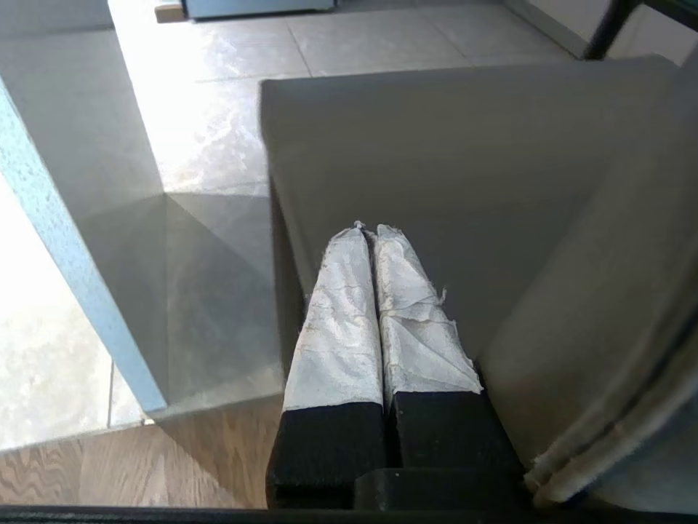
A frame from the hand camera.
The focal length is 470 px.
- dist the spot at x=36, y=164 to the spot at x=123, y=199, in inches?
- The distance is about 13.0 inches.
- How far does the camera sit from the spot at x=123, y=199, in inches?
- 29.6 inches, roughly.
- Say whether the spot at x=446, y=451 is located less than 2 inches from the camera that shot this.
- No.
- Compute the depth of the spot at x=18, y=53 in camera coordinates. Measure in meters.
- Roughly 0.418 meters from the viewpoint.
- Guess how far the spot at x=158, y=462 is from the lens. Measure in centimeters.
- 73.9 centimeters or so.
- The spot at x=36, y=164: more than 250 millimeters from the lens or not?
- Yes.
